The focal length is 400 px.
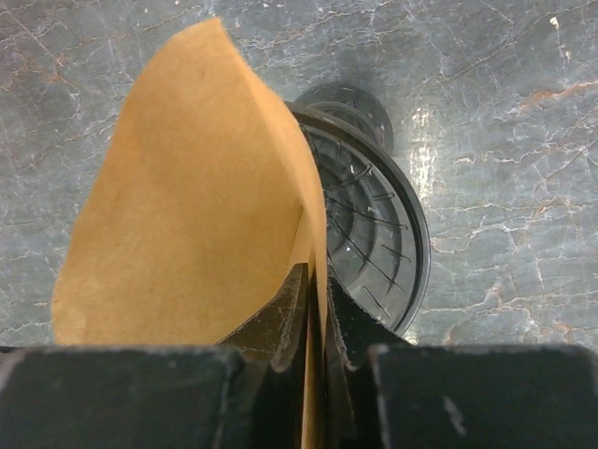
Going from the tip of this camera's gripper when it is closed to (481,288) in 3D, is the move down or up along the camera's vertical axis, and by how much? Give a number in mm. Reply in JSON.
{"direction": "down", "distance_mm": 39}

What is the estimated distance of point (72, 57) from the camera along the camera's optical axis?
339 mm

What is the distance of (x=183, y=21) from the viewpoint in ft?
1.024

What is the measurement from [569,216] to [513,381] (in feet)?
1.138

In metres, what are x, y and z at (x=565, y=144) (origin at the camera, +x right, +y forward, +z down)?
(0.202, 0.294, -0.061)

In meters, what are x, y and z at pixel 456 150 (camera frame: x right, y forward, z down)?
(0.124, 0.310, -0.058)

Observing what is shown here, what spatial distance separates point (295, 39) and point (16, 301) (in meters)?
0.415

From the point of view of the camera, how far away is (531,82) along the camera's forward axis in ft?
0.927

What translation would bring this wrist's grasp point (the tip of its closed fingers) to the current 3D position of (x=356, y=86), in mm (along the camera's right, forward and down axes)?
(39, 157, -123)

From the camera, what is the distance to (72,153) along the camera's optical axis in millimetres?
374

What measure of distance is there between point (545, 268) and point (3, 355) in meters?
0.603

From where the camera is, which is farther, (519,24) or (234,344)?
(519,24)

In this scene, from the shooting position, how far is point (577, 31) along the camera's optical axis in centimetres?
26.5

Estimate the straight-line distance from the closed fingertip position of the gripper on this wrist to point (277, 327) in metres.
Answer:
0.063

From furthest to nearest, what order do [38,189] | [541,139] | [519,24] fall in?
[38,189] > [541,139] > [519,24]

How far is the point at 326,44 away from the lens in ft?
0.981

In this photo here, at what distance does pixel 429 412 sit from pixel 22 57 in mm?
428

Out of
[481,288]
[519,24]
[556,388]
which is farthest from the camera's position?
[481,288]

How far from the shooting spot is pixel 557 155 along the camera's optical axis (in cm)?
29.8

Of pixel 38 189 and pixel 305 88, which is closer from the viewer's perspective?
pixel 305 88

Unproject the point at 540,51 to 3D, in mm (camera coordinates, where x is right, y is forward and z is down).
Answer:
(171, 274, -122)

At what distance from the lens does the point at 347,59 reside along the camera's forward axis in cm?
30.1

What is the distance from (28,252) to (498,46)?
47.5cm

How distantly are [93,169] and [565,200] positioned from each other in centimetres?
40.6

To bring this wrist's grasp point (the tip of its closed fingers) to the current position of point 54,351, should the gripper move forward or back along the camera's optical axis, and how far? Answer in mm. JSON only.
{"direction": "back", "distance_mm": 114}

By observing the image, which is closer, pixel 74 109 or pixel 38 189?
pixel 74 109

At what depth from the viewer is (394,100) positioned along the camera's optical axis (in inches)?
12.01
